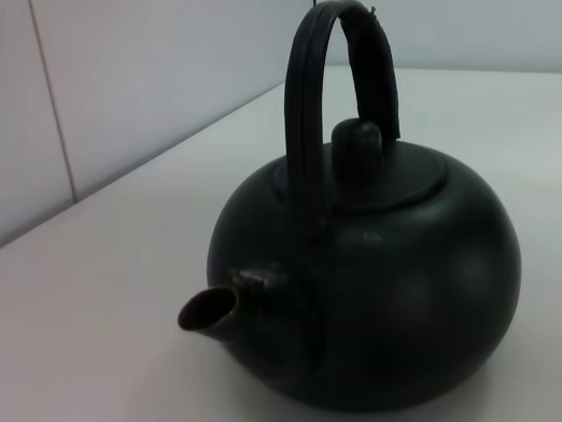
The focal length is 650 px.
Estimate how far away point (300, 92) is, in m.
0.23
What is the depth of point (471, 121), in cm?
58.9
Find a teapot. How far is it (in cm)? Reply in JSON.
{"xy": [369, 305], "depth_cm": 23.0}
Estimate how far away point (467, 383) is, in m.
0.28
